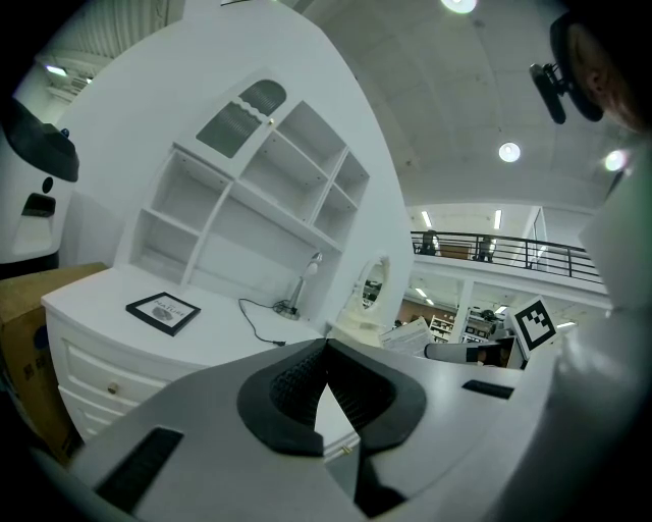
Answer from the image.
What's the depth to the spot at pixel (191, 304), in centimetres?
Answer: Around 42.8 centimetres.
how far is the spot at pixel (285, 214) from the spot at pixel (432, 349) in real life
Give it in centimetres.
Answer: Around 71.4 centimetres.
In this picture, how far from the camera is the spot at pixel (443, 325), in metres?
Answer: Around 4.974 metres.
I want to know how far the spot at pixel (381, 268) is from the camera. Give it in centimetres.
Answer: Around 172.4 centimetres.
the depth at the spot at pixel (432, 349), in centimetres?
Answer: Around 18.6 centimetres.
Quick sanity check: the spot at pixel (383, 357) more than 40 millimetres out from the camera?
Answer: Yep.
